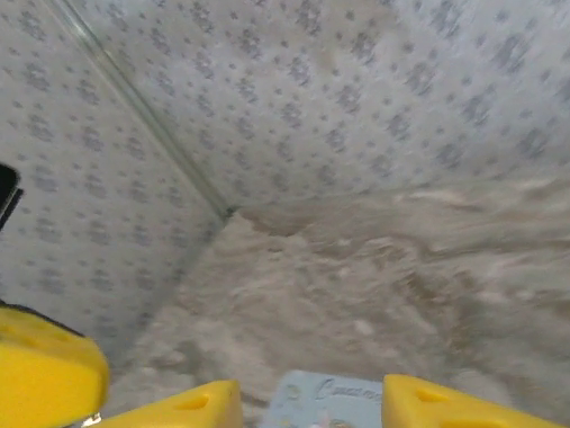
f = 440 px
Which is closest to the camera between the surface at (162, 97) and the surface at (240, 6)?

the surface at (240, 6)

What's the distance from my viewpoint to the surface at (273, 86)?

28.6 in

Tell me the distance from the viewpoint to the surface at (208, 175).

38.8 in

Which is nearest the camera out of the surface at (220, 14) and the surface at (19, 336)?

the surface at (19, 336)

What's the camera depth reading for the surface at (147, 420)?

2.8 in

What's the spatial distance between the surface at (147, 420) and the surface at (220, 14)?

27.5 in

